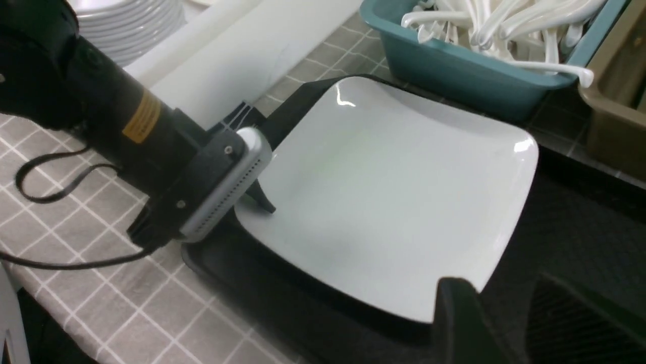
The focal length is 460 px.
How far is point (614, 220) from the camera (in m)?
0.425
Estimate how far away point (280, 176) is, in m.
0.479
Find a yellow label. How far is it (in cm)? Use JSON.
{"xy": [140, 127], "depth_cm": 31.3}
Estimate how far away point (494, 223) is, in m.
0.422
